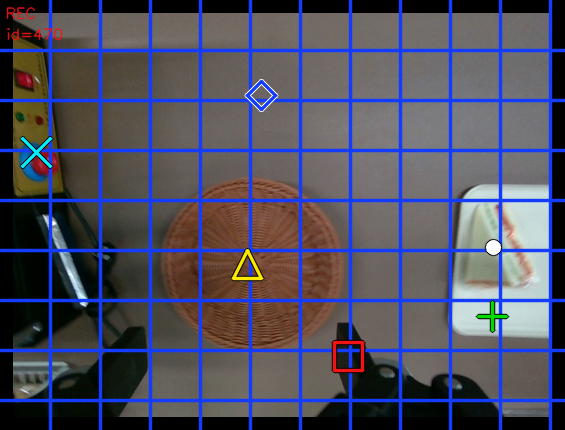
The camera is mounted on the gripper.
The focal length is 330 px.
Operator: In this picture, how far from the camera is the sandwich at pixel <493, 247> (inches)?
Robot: 22 inches from the camera.
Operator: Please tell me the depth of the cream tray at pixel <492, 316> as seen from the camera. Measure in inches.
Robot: I'd estimate 23 inches.
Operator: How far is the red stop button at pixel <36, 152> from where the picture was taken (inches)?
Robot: I'd estimate 19 inches.
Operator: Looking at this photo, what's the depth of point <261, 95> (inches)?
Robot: Roughly 21 inches.
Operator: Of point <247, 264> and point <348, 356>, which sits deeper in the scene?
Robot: The farther one is point <247, 264>.
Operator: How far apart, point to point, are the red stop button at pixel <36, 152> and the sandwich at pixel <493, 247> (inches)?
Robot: Best guess: 30 inches.
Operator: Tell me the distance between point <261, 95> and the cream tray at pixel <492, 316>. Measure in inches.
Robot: approx 22 inches
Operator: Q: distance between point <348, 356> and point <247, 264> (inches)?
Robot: ~18 inches
